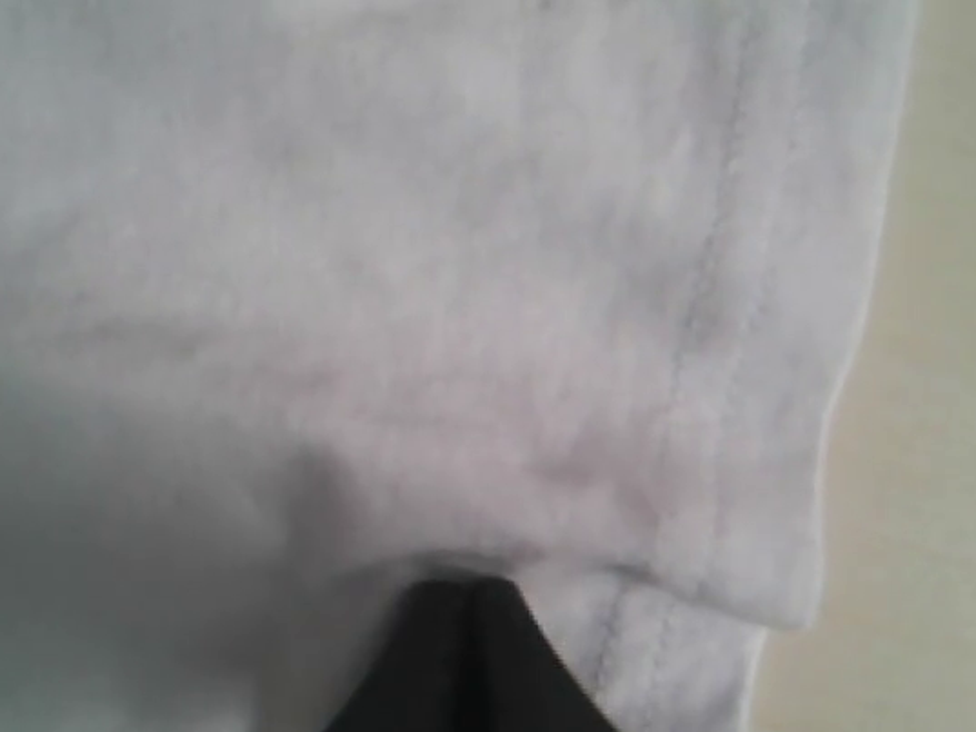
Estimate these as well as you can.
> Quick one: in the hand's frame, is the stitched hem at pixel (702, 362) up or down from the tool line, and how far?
up 4cm
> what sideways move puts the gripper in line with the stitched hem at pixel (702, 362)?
right 3cm
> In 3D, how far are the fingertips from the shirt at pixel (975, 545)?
approximately 7cm
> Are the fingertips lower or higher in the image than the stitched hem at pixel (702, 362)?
lower
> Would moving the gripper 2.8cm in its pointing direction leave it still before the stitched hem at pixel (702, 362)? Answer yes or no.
no
